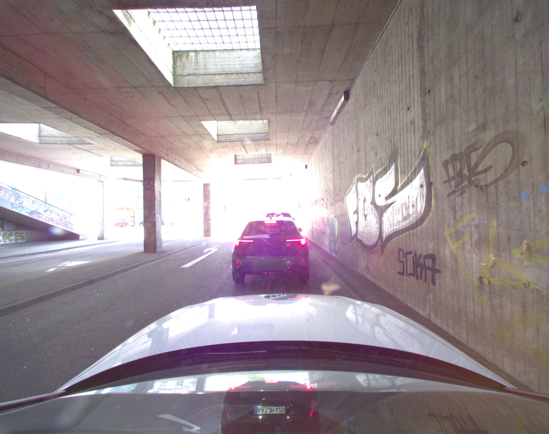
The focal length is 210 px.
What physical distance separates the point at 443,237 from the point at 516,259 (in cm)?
79

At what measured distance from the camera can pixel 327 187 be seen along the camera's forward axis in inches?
322

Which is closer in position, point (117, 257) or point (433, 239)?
point (433, 239)

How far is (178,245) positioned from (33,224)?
11.4m

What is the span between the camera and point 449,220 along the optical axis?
8.03 feet

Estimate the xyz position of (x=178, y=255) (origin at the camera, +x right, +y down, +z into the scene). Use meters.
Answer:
(-4.06, 1.58, 8.38)

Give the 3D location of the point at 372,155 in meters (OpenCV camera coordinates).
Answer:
(2.00, -1.26, 4.35)

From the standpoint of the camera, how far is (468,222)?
2.21m

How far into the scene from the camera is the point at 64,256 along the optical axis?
913 cm

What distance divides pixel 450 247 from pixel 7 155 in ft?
57.5

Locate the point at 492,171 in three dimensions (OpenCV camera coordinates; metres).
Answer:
(2.05, -0.42, 1.97)

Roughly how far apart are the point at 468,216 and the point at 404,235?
3.76 ft

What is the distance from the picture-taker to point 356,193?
5278mm

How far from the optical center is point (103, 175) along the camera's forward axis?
50.7ft

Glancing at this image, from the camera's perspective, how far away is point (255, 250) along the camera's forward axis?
4373 millimetres

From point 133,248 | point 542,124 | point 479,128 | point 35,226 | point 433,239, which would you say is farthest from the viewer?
point 35,226

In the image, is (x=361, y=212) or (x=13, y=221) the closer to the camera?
(x=361, y=212)

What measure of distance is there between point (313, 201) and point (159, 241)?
25.5 feet

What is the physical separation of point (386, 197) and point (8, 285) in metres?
8.12

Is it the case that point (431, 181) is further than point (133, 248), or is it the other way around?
point (133, 248)

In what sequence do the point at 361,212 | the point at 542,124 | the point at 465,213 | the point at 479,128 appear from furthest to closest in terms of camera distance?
1. the point at 361,212
2. the point at 465,213
3. the point at 479,128
4. the point at 542,124

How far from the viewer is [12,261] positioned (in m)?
8.17

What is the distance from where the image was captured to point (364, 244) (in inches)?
192
